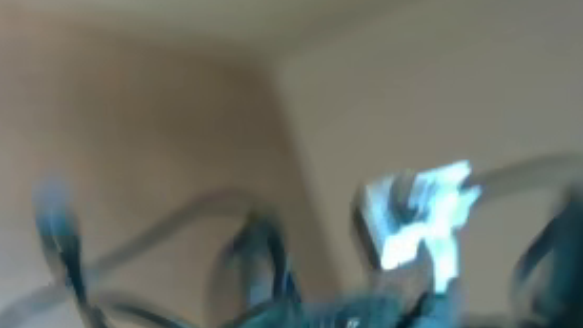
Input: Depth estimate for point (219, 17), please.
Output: 0.818 m
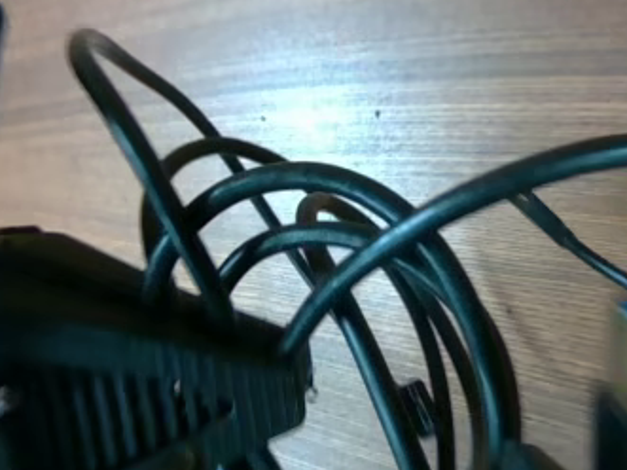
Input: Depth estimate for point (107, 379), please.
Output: 0.128 m
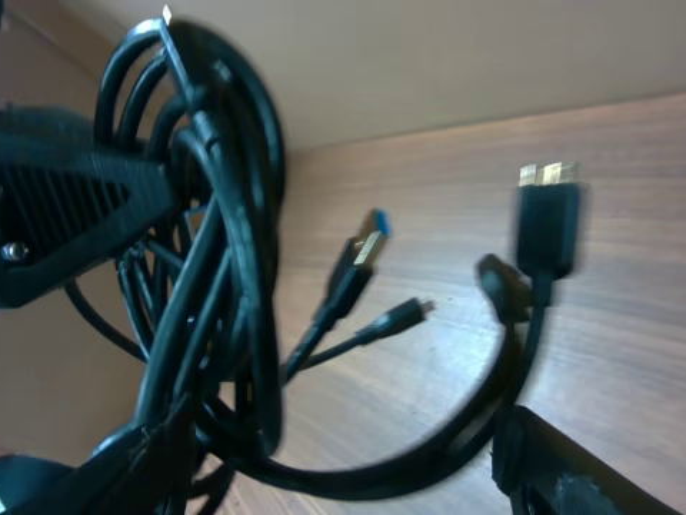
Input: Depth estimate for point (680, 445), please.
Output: 0.309 m
